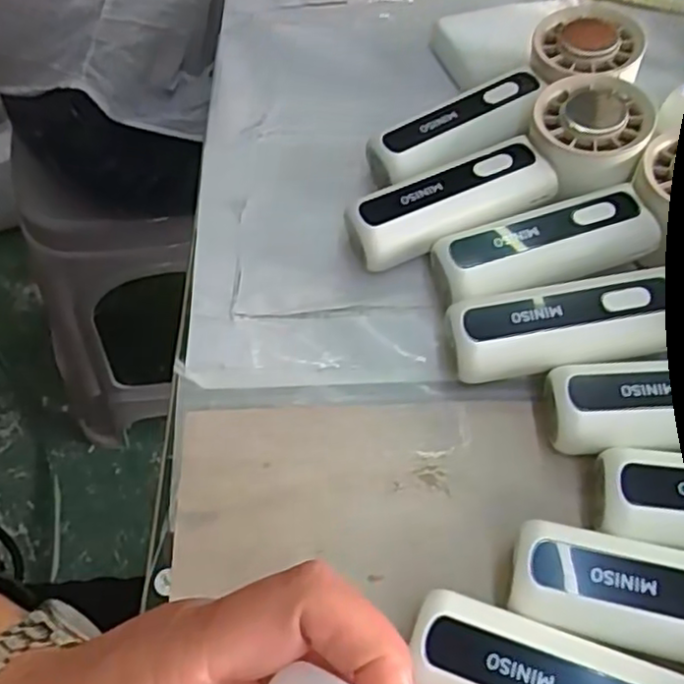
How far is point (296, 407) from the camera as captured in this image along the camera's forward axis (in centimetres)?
31.2

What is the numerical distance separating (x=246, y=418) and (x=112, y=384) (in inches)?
27.58

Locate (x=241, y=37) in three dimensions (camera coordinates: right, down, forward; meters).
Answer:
(-0.066, -0.198, 0.449)

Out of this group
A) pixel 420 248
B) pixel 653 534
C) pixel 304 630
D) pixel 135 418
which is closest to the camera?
pixel 304 630

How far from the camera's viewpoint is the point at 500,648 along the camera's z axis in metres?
0.231

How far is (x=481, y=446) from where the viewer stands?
0.992ft

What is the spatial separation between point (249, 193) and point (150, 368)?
2.132 feet

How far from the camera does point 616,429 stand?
0.277 meters

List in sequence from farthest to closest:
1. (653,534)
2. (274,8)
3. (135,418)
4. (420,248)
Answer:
(135,418) → (274,8) → (420,248) → (653,534)

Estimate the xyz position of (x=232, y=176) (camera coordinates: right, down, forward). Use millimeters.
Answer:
(-61, -92, 383)

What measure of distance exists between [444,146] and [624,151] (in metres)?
0.086

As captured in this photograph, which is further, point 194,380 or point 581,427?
point 194,380

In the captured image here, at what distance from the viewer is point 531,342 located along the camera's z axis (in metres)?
0.298

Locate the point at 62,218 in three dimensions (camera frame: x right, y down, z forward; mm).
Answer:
(-290, -128, 715)

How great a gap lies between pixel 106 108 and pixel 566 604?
491 mm

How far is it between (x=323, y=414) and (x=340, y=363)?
2.7 centimetres

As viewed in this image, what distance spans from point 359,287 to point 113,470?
2.728 ft

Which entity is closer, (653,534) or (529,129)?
(653,534)

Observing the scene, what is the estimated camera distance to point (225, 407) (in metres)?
0.311

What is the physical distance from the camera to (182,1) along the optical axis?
0.501m

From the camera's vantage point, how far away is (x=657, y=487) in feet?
0.859

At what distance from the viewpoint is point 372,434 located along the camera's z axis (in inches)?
11.92

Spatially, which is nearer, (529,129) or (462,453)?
(462,453)
